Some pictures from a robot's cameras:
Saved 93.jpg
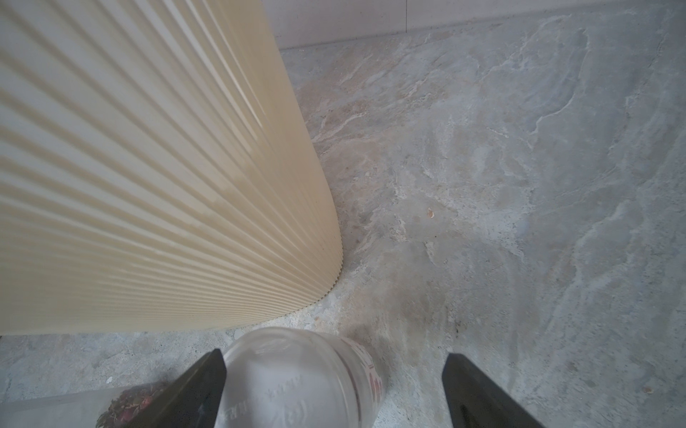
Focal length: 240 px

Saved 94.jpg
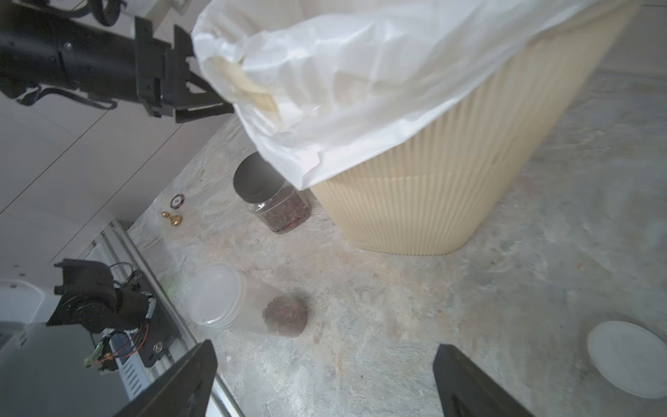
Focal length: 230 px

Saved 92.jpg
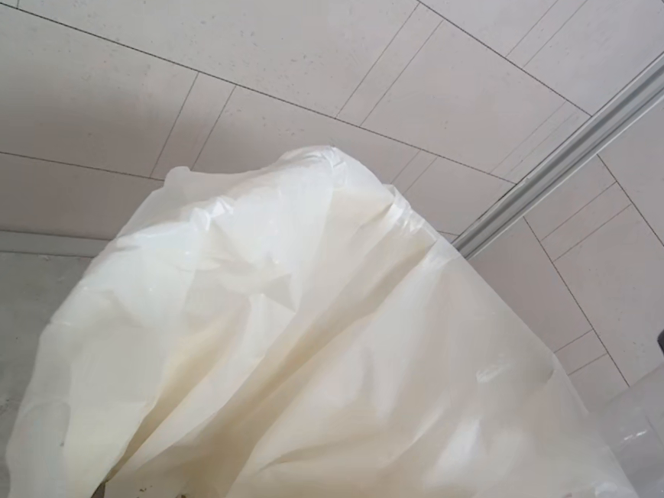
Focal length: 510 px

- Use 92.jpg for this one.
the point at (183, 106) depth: 0.479 m
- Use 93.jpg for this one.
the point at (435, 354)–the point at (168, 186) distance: 0.241 m
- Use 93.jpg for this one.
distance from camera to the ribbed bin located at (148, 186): 0.080 m
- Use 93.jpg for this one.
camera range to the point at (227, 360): 0.110 m
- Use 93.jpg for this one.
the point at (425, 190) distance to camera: 0.290 m
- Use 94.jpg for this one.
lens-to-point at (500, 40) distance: 0.082 m
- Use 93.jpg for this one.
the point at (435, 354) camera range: 0.223 m
